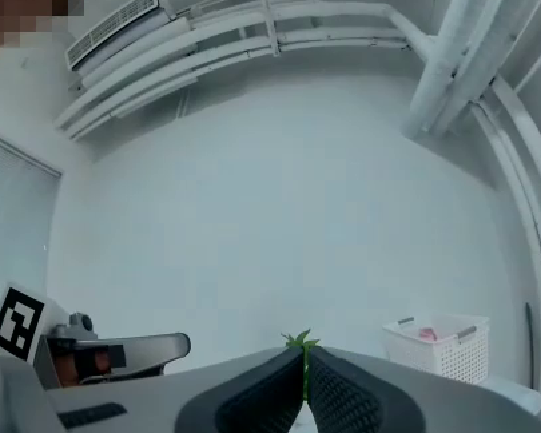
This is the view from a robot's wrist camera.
### When you look at this picture and think about how far things are from the camera, which would you say is nearer, pixel <420, 230> or pixel <359, 126>?
Pixel <420, 230>.

### When you look at this picture and think about how far things are from the camera, which would you say is nearer, pixel <158, 182> or the basket at pixel <440, 353>?
The basket at pixel <440, 353>.

### When you look at this picture and think about how far things are from the camera, which would you say is nearer, pixel <257, 75> or pixel <164, 321>?
Pixel <164, 321>.

### please estimate depth for pixel <198, 362>
(in cm)
95.4 centimetres.

### Tell me the distance between the camera and pixel <302, 259>. (in cm)
100.0 centimetres.

